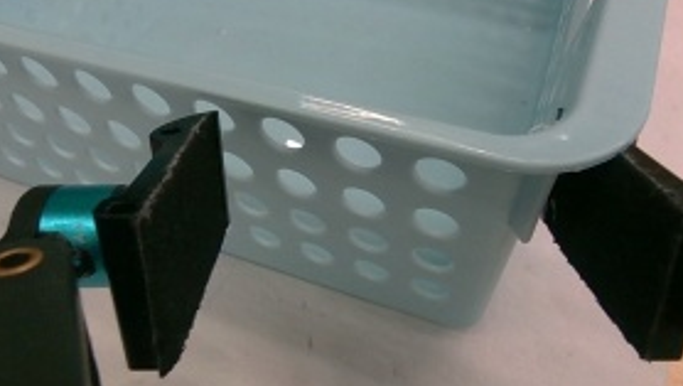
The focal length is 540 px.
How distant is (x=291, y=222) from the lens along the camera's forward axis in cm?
12.7

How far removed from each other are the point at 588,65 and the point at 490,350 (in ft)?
0.276

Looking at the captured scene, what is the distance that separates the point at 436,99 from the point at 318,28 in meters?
0.068

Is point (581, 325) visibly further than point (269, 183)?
Yes

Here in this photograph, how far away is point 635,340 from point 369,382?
77 mm

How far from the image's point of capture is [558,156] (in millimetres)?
78

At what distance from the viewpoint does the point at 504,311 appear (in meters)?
0.151

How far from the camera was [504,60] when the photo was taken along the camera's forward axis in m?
0.216

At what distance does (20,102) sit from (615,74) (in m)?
0.144

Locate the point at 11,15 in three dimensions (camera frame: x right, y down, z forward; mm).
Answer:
(-164, -88, 261)

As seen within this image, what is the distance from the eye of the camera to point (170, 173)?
0.261 feet

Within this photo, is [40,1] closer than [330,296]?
No

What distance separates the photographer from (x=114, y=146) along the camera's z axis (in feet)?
0.457

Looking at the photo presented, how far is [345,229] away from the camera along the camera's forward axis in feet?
0.388

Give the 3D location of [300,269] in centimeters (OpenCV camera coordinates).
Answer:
(-1.2, 2.2, 15.5)

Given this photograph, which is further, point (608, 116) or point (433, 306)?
point (433, 306)

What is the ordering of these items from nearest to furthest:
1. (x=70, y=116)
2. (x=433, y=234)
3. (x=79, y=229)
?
(x=79, y=229)
(x=433, y=234)
(x=70, y=116)

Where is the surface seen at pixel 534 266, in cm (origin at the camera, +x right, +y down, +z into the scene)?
(5.7, 2.2, 15.9)

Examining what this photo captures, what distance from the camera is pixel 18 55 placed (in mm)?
118

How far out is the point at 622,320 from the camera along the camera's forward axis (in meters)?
0.083

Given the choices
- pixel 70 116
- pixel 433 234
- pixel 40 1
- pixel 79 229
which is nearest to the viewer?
pixel 79 229

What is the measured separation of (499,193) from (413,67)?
0.137 meters
